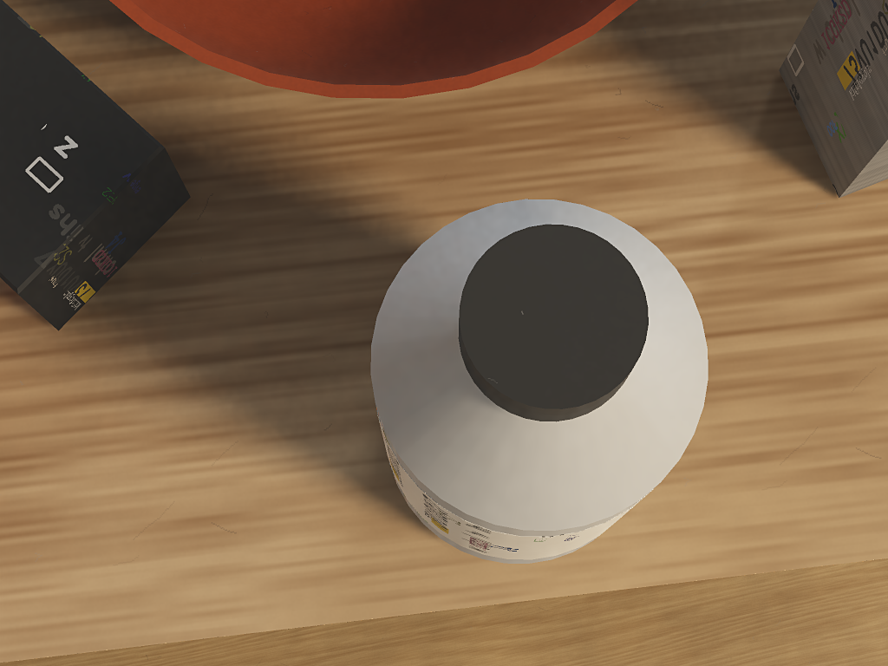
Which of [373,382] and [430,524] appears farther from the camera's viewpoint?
[430,524]

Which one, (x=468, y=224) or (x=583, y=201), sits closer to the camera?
(x=468, y=224)

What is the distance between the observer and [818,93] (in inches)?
15.03

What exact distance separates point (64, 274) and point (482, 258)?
13.7cm

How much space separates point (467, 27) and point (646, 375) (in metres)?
0.139

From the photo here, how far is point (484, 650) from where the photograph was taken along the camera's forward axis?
109.5cm

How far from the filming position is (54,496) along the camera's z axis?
15.00 inches

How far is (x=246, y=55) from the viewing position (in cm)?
36.7

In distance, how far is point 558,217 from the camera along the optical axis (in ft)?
0.968

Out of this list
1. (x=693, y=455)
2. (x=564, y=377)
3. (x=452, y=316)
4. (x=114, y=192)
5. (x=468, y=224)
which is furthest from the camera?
(x=693, y=455)

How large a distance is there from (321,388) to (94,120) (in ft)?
0.265

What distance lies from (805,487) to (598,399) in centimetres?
14.0

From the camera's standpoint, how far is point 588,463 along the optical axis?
0.281 meters

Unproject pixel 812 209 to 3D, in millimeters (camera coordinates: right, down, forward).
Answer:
(89, -30, 395)

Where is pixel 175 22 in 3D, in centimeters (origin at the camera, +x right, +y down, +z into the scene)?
(-6.0, -6.9, 36.5)

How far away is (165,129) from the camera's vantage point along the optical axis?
39.9 cm

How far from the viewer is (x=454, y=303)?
280 millimetres

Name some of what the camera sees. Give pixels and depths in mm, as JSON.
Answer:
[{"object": "bottle", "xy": [535, 377], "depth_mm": 258}]
